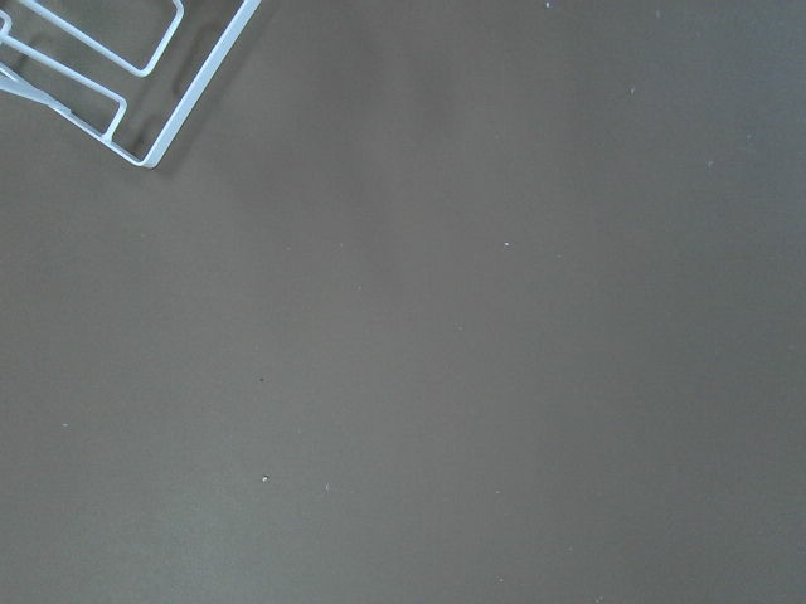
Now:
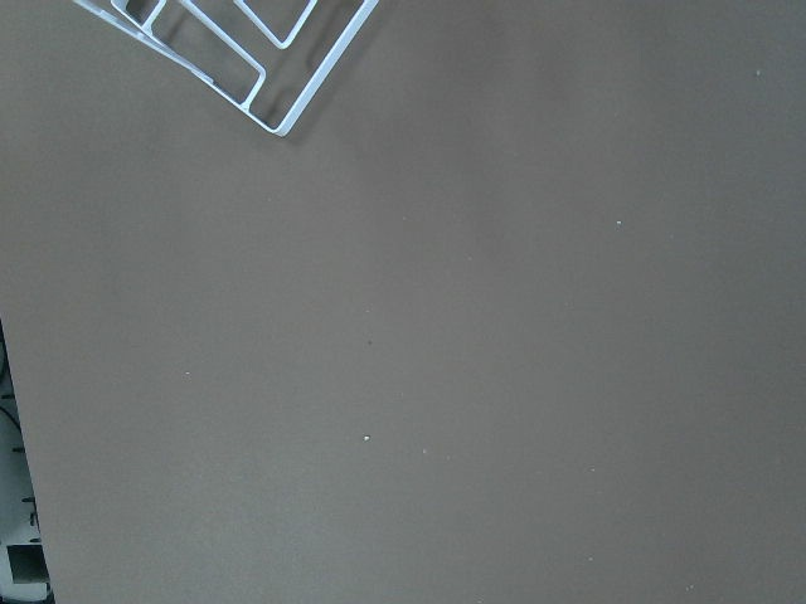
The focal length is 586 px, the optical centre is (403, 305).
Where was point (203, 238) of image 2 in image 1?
[72, 279]
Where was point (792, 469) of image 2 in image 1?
[686, 475]
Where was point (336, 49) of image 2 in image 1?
[204, 74]
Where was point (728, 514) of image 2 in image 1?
[629, 523]
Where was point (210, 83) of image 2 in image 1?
[67, 114]
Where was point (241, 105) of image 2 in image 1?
[102, 137]
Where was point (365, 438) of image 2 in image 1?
[264, 479]
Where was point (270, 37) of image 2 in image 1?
[126, 66]
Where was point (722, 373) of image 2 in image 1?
[613, 386]
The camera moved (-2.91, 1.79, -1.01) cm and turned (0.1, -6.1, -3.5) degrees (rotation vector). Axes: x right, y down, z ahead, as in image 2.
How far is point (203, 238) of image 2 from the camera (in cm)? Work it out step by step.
In image 1: (72, 279)
Lens distortion: small
Corrected for the turn = (72, 279) rotated by (-0.1, 6.1, 3.5) degrees = (152, 264)
Shift in x = 152 - 203 = -51 px
Pixels from centre = 152 - 403 = -251 px
Depth = (focal length · move right - pixels from centre · move ahead) / shift = (586 · (-2.91) - (-251) · (-1.01)) / (-51) = (-1705.26 - 253.51) / (-51) = -1958.77 / (-51) = 38.4 cm
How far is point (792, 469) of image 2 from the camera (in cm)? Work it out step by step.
In image 1: (686, 475)
Lens distortion: small
Corrected for the turn = (686, 475) rotated by (-0.1, 6.1, 3.5) degrees = (756, 506)
Shift in y = 506 - 469 = 37 px
Pixels from centre = 506 - 305 = 201 px
Depth = (focal length · move down - pixels from centre · move ahead) / shift = (586 · 1.79 - 201 · (-1.01)) / 37 = (1048.94 - (-203.01)) / 37 = 1251.95 / 37 = 33.8 cm
